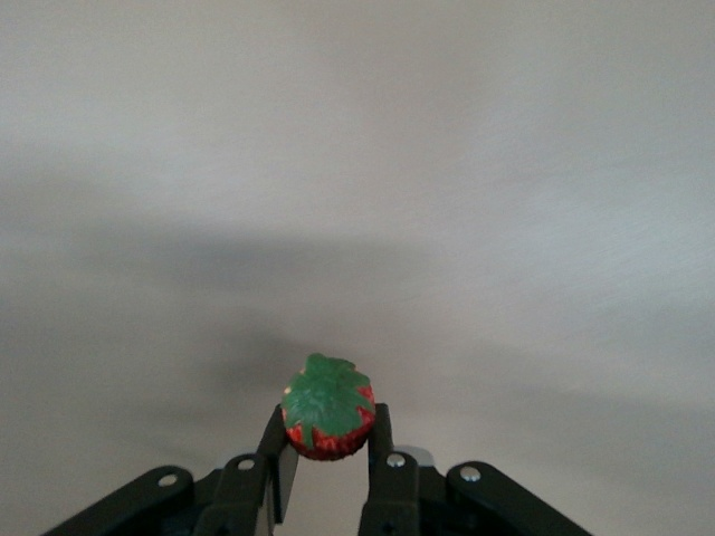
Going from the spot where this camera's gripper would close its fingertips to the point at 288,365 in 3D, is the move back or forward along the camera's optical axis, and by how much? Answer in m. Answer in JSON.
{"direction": "forward", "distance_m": 0.107}

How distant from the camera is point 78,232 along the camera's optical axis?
0.287 metres

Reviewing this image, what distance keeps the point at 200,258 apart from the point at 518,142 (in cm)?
20.5

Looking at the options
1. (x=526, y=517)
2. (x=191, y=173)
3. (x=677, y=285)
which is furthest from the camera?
(x=191, y=173)

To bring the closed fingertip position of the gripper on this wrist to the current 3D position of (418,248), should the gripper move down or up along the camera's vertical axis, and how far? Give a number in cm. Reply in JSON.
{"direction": "up", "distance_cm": 7.2}

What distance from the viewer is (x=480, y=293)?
25.2 cm

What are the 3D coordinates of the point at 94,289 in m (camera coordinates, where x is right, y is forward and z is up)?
(-0.178, 0.287, -0.013)

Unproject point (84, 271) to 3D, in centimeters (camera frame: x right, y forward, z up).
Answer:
(-18.5, 28.8, -0.1)

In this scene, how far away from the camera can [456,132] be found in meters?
0.249

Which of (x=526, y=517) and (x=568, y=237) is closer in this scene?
(x=526, y=517)

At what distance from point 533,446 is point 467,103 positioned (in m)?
0.203

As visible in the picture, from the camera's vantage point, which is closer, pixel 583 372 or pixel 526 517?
pixel 526 517

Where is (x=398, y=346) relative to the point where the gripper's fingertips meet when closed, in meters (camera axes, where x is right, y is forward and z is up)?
(0.034, 0.097, 0.013)

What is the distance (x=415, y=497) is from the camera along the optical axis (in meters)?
0.098

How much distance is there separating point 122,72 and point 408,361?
257 mm

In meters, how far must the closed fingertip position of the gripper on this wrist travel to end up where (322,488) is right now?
0.133

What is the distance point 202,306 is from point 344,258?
9.8 centimetres

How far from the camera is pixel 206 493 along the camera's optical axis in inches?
4.40

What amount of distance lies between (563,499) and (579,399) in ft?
0.199

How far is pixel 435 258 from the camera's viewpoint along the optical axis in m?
0.255

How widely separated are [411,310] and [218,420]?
0.144 meters

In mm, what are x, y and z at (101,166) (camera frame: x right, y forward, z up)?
(-170, 282, 68)

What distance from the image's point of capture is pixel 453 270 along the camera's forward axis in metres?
0.254

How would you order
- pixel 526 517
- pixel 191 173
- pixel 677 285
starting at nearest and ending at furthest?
1. pixel 526 517
2. pixel 677 285
3. pixel 191 173

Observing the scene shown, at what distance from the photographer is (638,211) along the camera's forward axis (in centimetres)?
23.7

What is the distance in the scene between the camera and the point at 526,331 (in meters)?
0.249

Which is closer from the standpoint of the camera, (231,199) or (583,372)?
(583,372)
